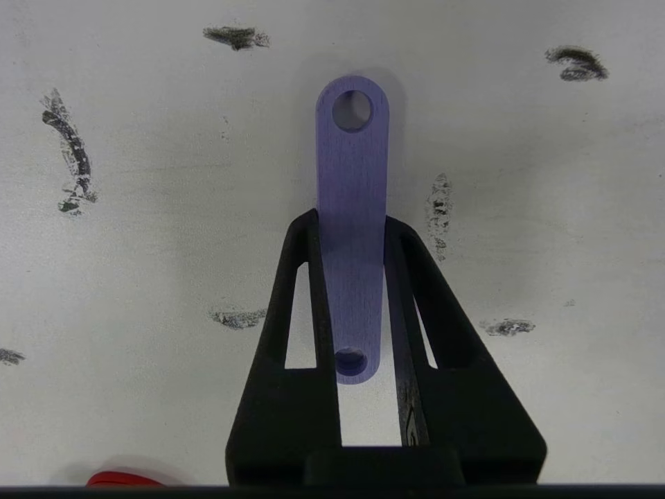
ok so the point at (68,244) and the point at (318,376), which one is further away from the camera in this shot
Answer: The point at (68,244) is farther.
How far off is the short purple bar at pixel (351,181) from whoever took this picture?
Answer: Estimated at 11.1 centimeters.
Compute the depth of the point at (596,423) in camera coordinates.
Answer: It's about 15.5 centimeters away.
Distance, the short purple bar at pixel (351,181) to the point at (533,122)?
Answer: Looks like 5.3 centimeters.
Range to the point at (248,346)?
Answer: It's about 14.1 centimeters away.
